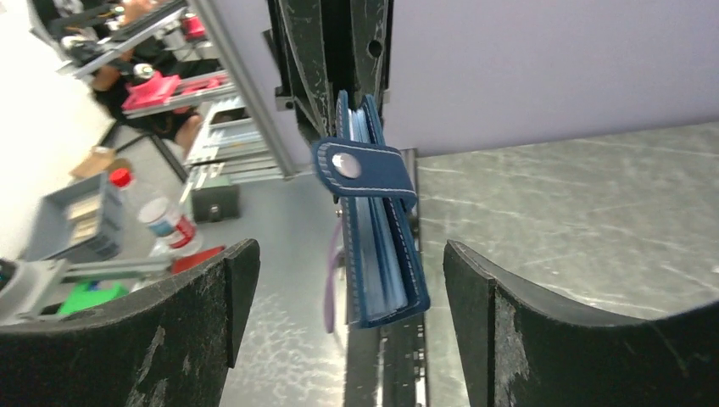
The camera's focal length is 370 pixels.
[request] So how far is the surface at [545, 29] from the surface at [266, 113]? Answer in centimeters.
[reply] 54.7
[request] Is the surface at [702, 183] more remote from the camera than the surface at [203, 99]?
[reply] No.
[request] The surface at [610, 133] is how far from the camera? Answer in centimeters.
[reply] 76.6
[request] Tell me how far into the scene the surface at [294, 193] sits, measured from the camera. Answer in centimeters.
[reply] 84.0
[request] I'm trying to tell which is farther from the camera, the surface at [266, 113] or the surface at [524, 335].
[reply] surface at [266, 113]
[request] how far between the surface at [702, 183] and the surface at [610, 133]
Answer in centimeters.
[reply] 18.6
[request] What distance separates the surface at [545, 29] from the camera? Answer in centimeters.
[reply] 62.8
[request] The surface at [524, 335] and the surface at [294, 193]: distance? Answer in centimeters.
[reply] 79.1
